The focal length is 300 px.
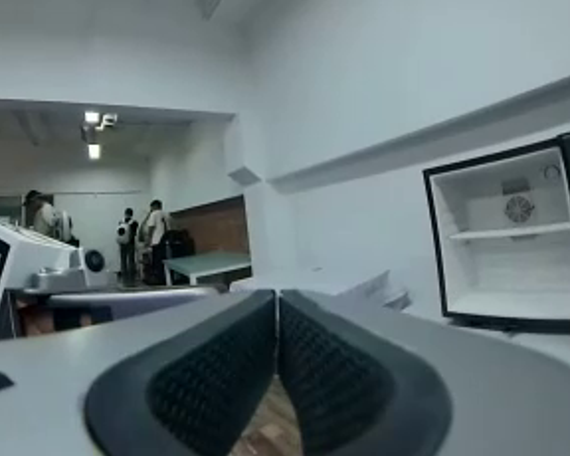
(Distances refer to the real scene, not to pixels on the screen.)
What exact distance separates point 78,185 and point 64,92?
3.59 metres

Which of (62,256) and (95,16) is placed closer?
(62,256)

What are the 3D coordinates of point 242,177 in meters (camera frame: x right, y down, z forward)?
(-0.395, -0.460, 2.743)

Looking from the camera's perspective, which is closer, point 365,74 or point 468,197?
point 468,197

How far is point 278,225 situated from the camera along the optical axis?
2650 millimetres

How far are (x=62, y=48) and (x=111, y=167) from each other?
368.4cm

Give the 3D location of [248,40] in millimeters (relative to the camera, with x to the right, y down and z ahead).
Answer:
(-365, -1838, 2571)

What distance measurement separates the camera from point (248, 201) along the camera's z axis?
2856mm

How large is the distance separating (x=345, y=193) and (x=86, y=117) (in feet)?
13.56

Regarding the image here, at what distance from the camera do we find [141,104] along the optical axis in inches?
82.70

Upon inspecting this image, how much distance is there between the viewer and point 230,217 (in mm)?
3559

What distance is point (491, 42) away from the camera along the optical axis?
3.312 ft

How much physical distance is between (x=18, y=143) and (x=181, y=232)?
3.62m

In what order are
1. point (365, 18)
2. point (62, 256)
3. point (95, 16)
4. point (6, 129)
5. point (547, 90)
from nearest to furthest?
1. point (62, 256)
2. point (547, 90)
3. point (365, 18)
4. point (95, 16)
5. point (6, 129)

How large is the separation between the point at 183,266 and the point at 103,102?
5.823 feet

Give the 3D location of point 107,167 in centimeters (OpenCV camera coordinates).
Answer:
(-331.1, -99.4, 502.3)

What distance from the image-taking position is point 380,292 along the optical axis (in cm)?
168.2

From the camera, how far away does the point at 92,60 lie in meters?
1.86

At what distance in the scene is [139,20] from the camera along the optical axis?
2.05 meters

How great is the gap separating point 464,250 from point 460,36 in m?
1.00

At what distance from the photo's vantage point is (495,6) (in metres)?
0.94

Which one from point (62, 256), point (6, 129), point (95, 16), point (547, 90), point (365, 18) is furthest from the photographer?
point (6, 129)
